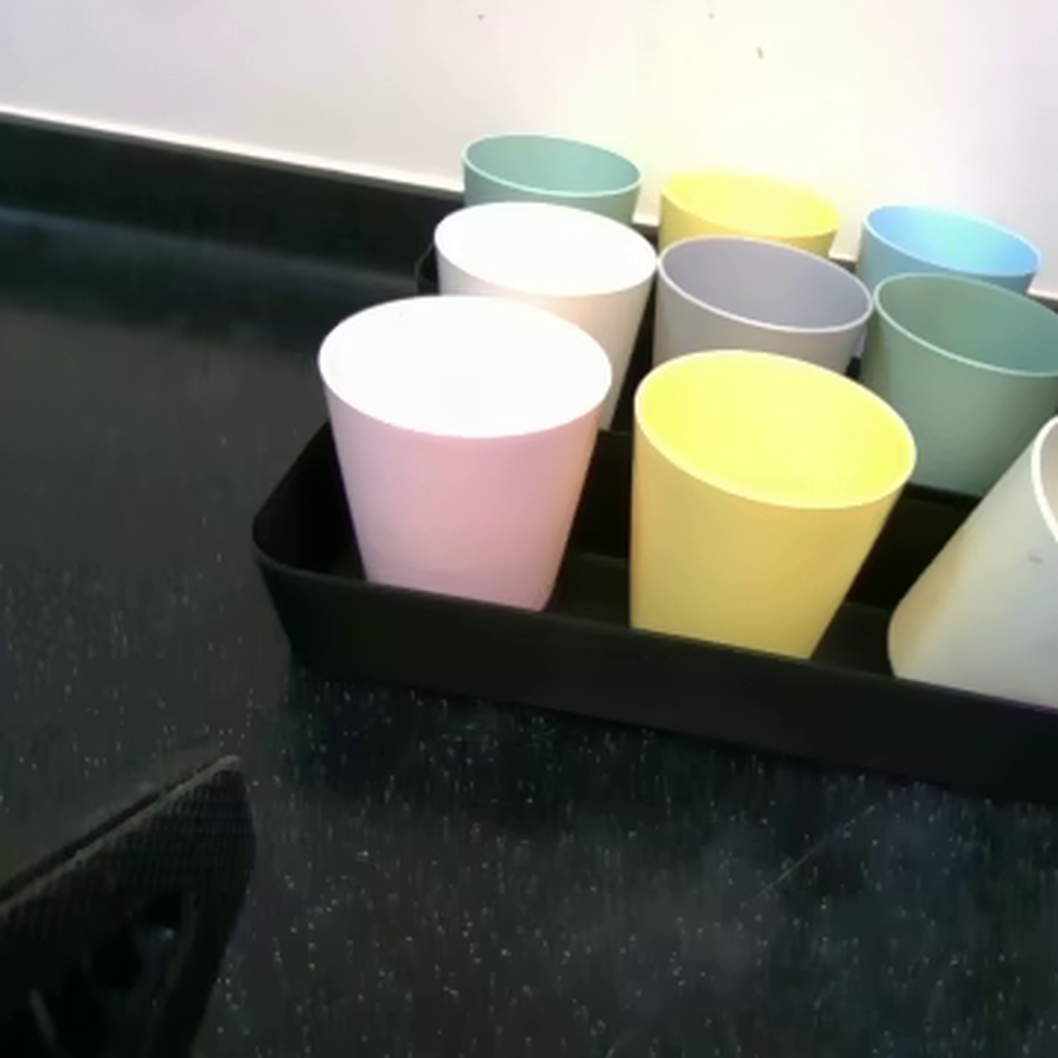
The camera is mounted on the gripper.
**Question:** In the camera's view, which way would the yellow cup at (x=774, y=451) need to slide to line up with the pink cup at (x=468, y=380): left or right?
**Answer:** Left

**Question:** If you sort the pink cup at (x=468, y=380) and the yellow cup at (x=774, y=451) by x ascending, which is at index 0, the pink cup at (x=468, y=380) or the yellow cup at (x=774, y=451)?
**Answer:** The pink cup

